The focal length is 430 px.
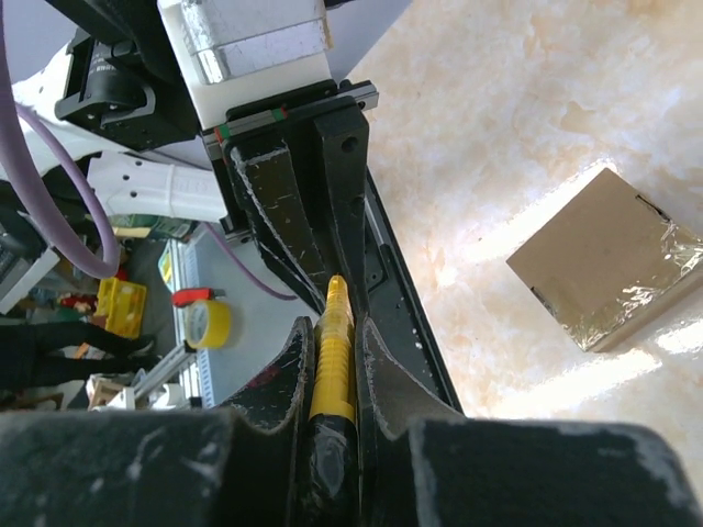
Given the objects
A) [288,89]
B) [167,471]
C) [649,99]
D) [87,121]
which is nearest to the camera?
[167,471]

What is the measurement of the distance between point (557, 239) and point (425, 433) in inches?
14.45

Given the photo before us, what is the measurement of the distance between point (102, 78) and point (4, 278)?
65.7 centimetres

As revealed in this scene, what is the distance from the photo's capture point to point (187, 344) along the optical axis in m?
0.88

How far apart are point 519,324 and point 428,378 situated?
123mm

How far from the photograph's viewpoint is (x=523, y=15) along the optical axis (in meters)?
0.49

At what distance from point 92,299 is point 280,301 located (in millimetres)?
3466

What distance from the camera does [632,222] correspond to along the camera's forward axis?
12.69 inches

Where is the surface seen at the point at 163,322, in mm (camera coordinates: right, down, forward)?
(-1281, 375, 2916)

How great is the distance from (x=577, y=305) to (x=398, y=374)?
298 mm

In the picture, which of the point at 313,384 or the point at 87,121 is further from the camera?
the point at 87,121

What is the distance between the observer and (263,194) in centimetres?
17.9

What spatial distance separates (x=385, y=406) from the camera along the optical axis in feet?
0.25

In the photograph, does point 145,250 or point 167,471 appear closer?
point 167,471

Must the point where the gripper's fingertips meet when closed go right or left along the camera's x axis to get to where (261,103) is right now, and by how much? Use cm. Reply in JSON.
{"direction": "left", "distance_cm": 3.3}

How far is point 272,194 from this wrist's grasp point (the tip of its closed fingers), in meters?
0.07

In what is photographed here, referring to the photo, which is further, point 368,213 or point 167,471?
point 368,213

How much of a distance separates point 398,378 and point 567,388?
14.34 inches

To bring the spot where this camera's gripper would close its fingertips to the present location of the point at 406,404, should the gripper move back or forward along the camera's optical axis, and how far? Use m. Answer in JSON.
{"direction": "back", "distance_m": 0.072}

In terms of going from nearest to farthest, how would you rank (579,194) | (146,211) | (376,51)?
(579,194) < (146,211) < (376,51)

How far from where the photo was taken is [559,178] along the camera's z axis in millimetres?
427

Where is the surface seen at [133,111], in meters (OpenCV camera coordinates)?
(-0.129, -0.092, 0.252)

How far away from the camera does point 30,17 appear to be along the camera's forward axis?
0.49 meters

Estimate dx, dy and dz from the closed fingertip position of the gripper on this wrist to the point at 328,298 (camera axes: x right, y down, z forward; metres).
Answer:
(-0.004, -0.009, 0.008)

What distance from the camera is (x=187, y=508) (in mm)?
33

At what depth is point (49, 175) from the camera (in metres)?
0.42

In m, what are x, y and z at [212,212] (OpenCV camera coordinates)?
(-0.158, -0.062, 0.490)
